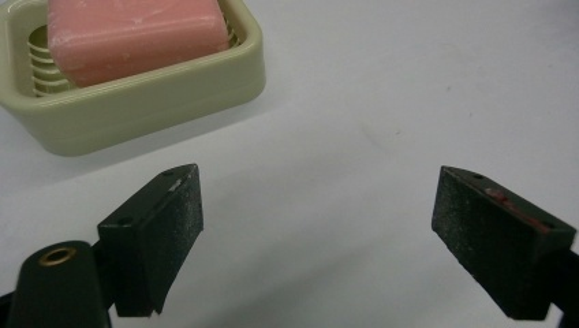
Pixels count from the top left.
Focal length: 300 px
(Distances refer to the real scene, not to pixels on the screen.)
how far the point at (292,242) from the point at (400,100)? Straight line: 4.4in.
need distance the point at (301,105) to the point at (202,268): That's roughly 4.0in.
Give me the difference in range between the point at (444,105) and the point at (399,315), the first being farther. Roughly 2.4in.
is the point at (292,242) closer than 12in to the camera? Yes
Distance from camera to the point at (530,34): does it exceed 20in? No
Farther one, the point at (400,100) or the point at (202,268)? The point at (400,100) is the farther one.
